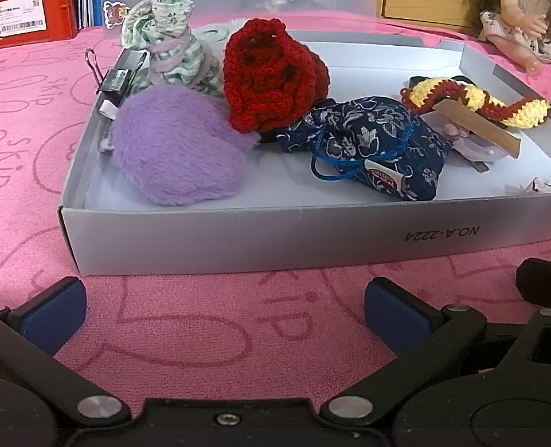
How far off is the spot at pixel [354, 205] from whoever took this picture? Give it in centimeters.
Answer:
Approx. 15.3 cm.
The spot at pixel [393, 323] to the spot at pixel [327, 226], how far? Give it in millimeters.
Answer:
Approx. 47 mm.
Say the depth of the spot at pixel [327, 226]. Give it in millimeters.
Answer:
Approx. 158 mm.
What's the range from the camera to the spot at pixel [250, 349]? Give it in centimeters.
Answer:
Approx. 14.6 cm.
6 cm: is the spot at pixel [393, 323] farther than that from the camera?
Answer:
Yep.
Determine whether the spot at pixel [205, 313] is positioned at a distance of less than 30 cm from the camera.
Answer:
Yep.
